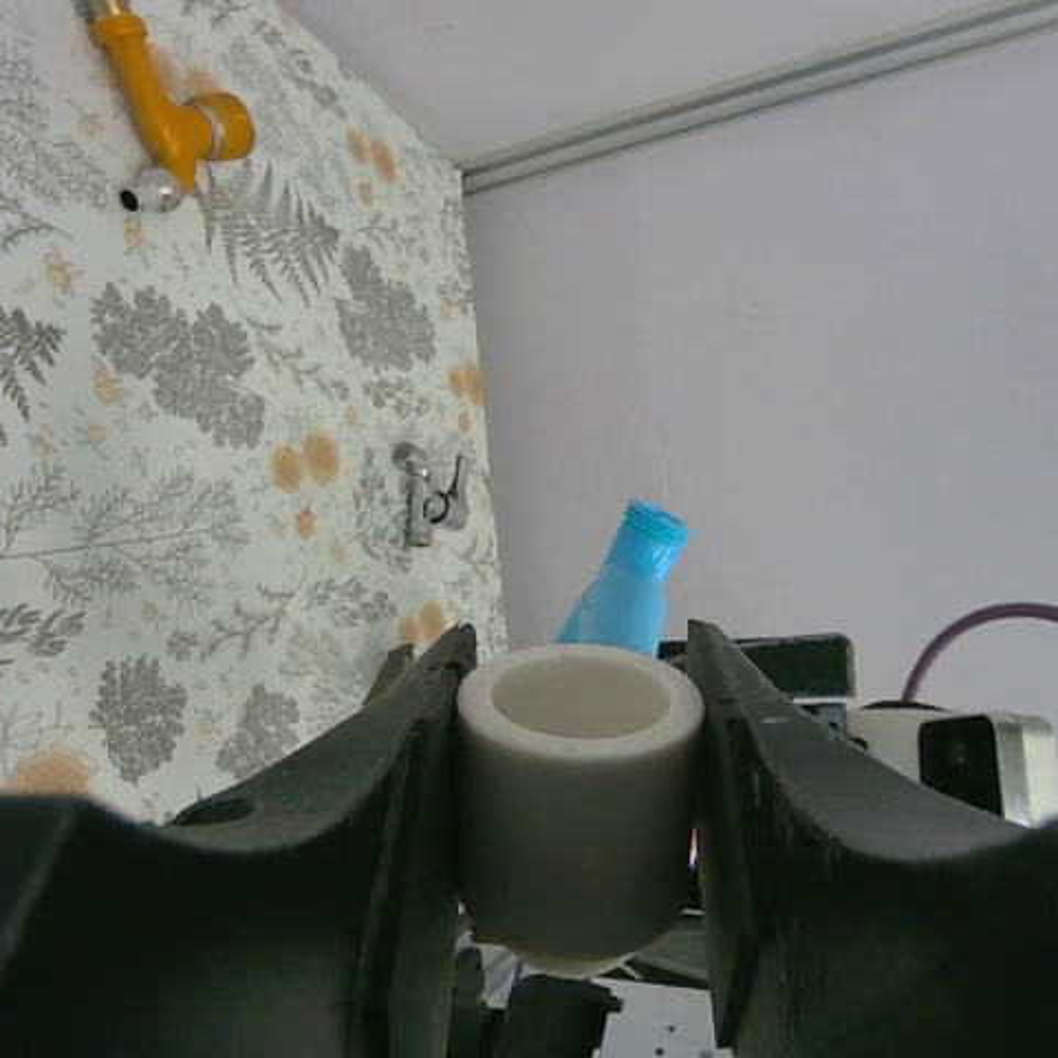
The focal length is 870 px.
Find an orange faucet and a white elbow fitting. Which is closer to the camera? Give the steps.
Orange faucet: pixel (208, 126), depth ≈ 50.4 cm
White elbow fitting: pixel (613, 836), depth ≈ 10.6 cm
Depths: 10.6 < 50.4
Answer: white elbow fitting
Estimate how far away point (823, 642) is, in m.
0.30
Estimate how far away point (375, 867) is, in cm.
7.1
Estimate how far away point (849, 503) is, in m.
0.82
